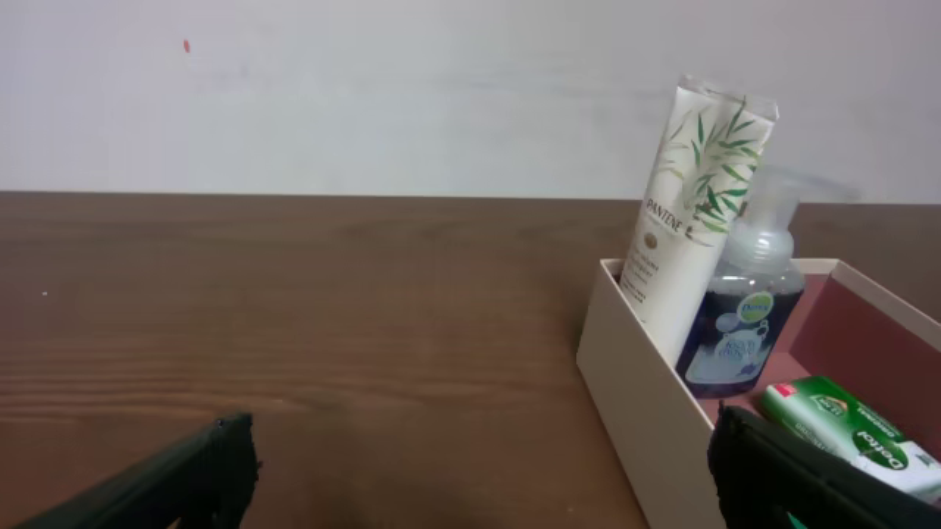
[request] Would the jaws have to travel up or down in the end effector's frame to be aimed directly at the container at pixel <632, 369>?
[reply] down
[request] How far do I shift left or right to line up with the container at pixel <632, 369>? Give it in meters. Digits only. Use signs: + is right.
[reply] 0.090
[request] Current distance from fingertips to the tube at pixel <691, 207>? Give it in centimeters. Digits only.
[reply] 19.8
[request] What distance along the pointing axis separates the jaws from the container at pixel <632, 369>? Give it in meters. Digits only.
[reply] 0.145
